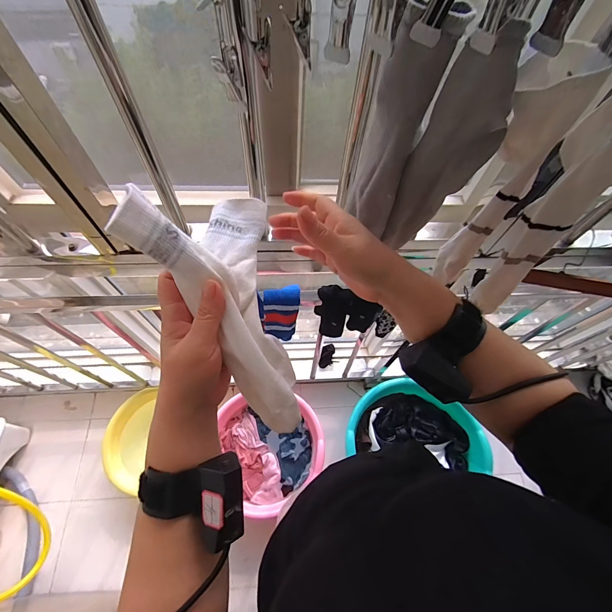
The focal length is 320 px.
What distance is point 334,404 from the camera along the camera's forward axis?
1459 millimetres

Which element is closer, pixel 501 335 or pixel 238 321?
pixel 238 321

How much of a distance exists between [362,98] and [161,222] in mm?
248

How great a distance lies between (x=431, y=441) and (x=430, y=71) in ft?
4.343

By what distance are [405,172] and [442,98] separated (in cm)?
7.0

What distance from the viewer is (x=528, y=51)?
0.811ft

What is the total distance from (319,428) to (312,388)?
256mm

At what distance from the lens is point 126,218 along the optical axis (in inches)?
8.65

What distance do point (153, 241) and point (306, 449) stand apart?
119.7 cm

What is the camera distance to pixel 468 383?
12.16 inches

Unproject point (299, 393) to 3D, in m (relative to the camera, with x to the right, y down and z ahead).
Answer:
(-0.030, 0.394, 1.454)

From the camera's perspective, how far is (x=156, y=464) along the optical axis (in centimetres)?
26.9

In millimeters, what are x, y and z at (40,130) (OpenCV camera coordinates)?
(-278, -185, 338)

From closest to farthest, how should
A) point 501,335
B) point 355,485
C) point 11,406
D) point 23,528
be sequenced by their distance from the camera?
1. point 501,335
2. point 355,485
3. point 23,528
4. point 11,406

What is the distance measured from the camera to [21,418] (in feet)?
4.499

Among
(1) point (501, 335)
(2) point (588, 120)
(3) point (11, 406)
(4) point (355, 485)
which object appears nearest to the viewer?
(2) point (588, 120)

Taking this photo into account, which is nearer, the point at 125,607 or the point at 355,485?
the point at 125,607

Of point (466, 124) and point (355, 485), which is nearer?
point (466, 124)

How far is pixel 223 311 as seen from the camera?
0.870ft

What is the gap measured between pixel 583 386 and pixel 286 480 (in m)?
1.389

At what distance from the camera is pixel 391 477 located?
1.298 feet

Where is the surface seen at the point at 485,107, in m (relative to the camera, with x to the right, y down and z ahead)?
(0.141, -0.157, 0.254)

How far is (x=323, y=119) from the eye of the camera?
1.491 ft
